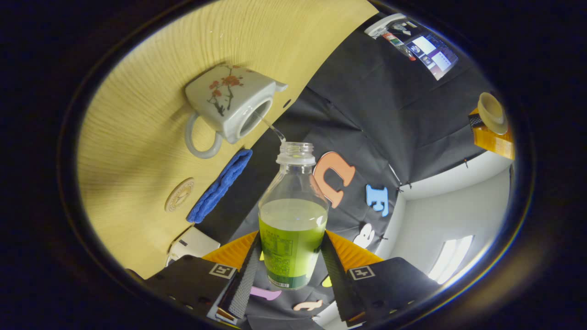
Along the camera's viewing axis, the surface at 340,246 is 4 in out.
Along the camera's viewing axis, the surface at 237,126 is 4 in out.
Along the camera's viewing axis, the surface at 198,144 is 9 in out.
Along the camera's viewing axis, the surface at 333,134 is 39 in out.
